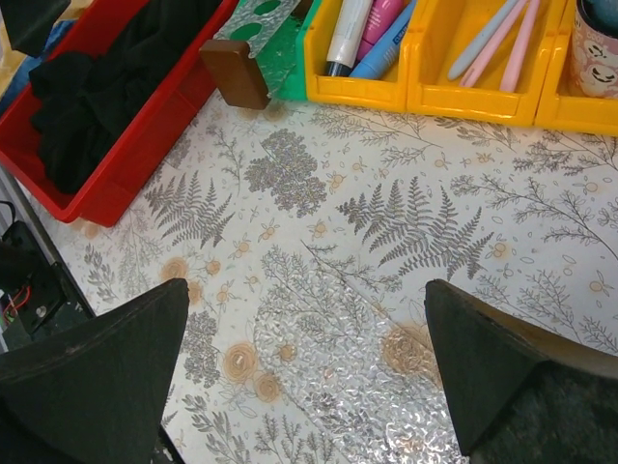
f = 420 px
1. I'd like the distance from the camera to the point at (x=268, y=26). I need it in millimetres. Number only.
461
2. Of the point at (x=310, y=384) and the point at (x=153, y=129), which sits deeper in the scene?
point at (x=153, y=129)
3. Which object, the point at (x=513, y=333) or the point at (x=246, y=231), has more distance to the camera?
point at (x=246, y=231)
4. please estimate depth for the point at (x=429, y=418)
I need it in millimetres. Number only.
351
5. So how far away from us is the point at (x=343, y=425) in this picture in millimetres? Number only.
374
6. how far between the point at (x=268, y=26) and the point at (x=429, y=418)
I need it in millimetres. Number only.
425
